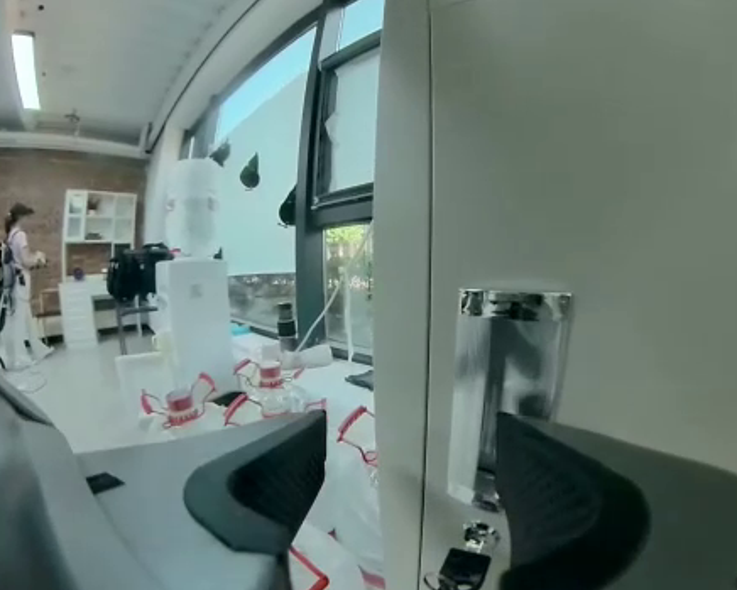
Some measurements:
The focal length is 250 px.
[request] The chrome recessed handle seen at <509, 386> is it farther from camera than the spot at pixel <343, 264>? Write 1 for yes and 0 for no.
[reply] 0
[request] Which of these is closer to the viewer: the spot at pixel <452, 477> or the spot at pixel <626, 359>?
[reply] the spot at pixel <626, 359>
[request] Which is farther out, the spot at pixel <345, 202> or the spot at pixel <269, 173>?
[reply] the spot at pixel <269, 173>
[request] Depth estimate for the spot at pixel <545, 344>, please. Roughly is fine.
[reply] 3 inches
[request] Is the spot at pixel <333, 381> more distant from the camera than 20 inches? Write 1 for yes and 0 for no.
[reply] 1
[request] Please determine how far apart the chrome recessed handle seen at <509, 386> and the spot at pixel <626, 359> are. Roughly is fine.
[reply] 2 inches
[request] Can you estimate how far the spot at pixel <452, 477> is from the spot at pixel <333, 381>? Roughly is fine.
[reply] 35 inches
